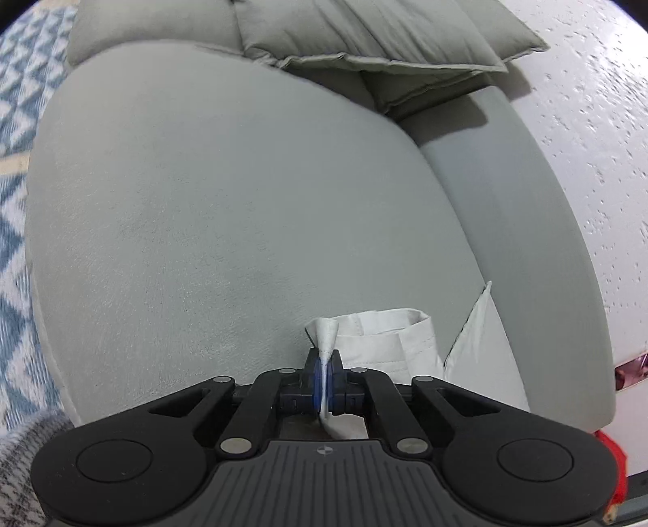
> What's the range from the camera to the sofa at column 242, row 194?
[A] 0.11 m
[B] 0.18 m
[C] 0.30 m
B
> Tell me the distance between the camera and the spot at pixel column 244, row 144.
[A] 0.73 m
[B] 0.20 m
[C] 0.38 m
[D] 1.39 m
B
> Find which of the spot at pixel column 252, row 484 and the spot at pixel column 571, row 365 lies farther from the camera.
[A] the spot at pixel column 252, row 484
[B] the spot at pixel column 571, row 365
B
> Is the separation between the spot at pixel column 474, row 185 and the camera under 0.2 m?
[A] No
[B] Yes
A
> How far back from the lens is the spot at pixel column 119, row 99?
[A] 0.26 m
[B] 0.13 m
B
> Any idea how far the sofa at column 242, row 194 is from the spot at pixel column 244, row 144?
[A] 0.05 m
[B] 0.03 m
A
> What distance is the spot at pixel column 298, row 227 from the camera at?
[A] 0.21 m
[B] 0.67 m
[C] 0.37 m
A
